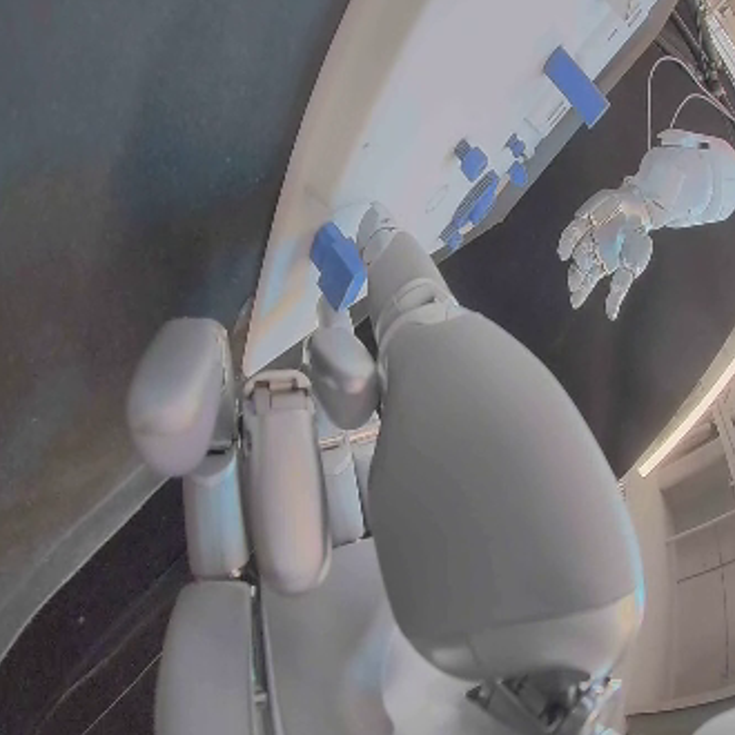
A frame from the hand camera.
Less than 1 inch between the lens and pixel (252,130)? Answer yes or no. no
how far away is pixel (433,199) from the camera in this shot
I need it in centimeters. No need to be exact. 20 centimeters
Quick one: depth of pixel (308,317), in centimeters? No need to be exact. 20 centimeters
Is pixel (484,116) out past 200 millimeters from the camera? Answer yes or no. no
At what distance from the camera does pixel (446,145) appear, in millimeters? 117 millimeters
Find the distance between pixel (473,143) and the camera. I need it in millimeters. 137 millimeters
